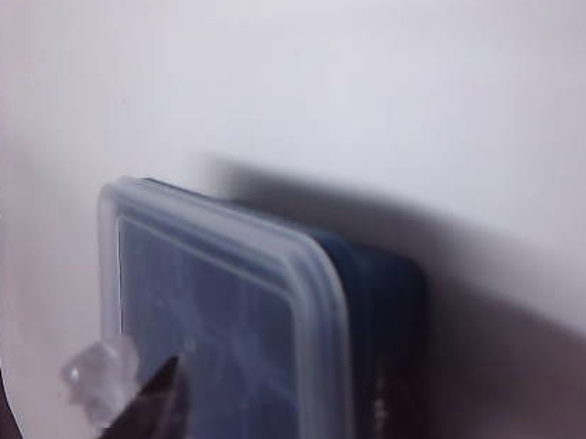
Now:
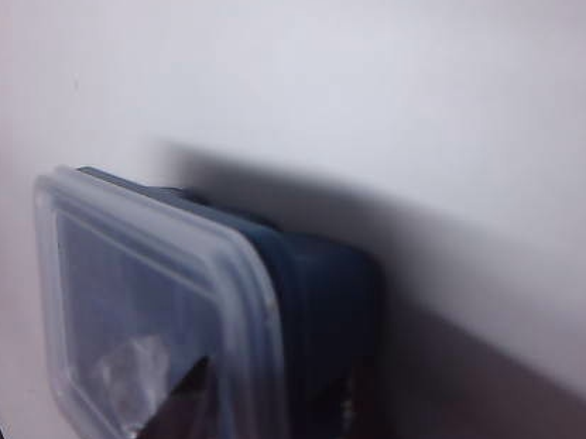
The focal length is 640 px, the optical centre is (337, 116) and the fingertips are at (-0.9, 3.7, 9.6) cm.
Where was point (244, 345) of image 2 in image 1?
[316, 335]
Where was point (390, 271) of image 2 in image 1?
[435, 278]
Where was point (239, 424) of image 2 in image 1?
[309, 411]
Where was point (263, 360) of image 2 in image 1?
[332, 350]
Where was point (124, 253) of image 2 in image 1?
[191, 254]
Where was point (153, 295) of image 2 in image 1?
[218, 292]
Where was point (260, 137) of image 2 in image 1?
[309, 155]
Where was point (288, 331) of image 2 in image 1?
[354, 325]
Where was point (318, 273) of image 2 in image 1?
[374, 275]
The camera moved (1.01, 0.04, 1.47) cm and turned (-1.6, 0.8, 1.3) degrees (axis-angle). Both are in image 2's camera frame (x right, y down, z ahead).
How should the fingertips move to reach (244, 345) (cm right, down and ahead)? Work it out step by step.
Same point in image 1: (316, 335)
Lens distortion: small
Corrected for the turn = (316, 335) rotated by (1.6, -0.8, -1.3) degrees = (312, 316)
Disparity in x = 312 − 244 = 68 px
Pixels from centre = 312 − 337 = -25 px
Depth = (focal length × move right − pixels from centre × move ahead) ÷ disparity = (640 × 1.01 − (-25) × 1.47) ÷ 68 = (646.4 − (-36.75)) ÷ 68 = 683.15 ÷ 68 = 10.0 cm
Right of the camera = (x − centre x) × depth ÷ focal length = (244 − 337) × 10.0 ÷ 640 = -1.5 cm
Down from the camera = (y − centre y) × depth ÷ focal length = (345 − 116) × 10.0 ÷ 640 = 3.6 cm
Offset = (right, down, depth) − fingertips = (-1.5, 3.6, 10.0) − (-0.9, 3.7, 9.6) = (-0.6, -0.1, 0.4) cm
Between the fingers? yes
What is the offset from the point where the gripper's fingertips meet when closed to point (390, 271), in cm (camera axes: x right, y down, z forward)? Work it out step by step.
Same point in image 1: (435, 278)
Lens distortion: small
Corrected for the turn = (435, 278) rotated by (1.6, -0.8, -1.3) degrees = (429, 257)
Disparity in x = 429 − 390 = 39 px
Pixels from centre = 429 − 337 = 92 px
Depth = (focal length × move right − pixels from centre × move ahead) ÷ disparity = (640 × 1.01 − 92 × 1.47) ÷ 39 = (646.4 − 135.24) ÷ 39 = 511.16 ÷ 39 = 13.1 cm
Right of the camera = (x − centre x) × depth ÷ focal length = (390 − 337) × 13.1 ÷ 640 = 1.1 cm
Down from the camera = (y − centre y) × depth ÷ focal length = (271 − 116) × 13.1 ÷ 640 = 3.2 cm
Offset = (right, down, depth) − fingertips = (1.1, 3.2, 13.1) − (-0.9, 3.7, 9.6) = (2.0, -0.5, 3.5) cm
Between the fingers? no
